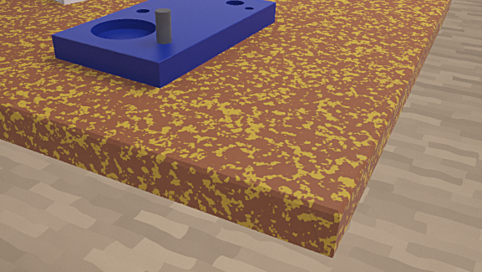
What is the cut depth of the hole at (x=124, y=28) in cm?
around 0.8cm
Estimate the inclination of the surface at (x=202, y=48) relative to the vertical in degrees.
around 0 deg
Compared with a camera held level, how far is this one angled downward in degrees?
around 30 deg
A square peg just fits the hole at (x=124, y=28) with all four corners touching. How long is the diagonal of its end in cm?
around 5.3cm
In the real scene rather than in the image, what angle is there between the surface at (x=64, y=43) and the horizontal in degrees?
around 90 deg
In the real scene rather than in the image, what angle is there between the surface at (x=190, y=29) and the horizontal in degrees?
around 0 deg
